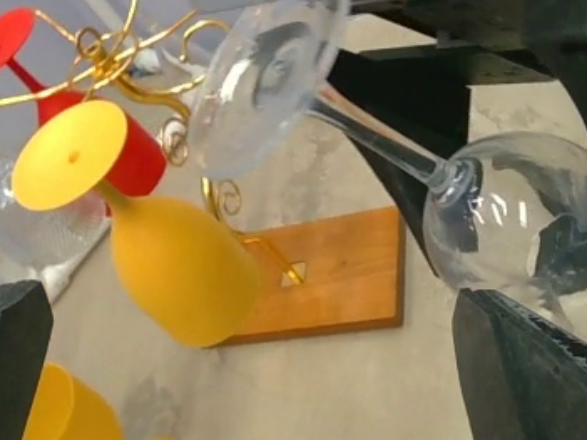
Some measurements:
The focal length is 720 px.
- camera-to-point at (270, 94) distance: 19 cm
- closer to viewer the point at (325, 209) vs the point at (221, 117): the point at (221, 117)
- camera range to the point at (427, 301): 64 cm
- depth at the point at (373, 148): 25 cm
- estimated 3D distance, the point at (325, 209) to the point at (221, 117): 55 cm
- the point at (474, 57) camera range: 24 cm
- 3D distance between the point at (427, 301) and the point at (373, 148): 41 cm
- the point at (505, 24) camera distance: 19 cm
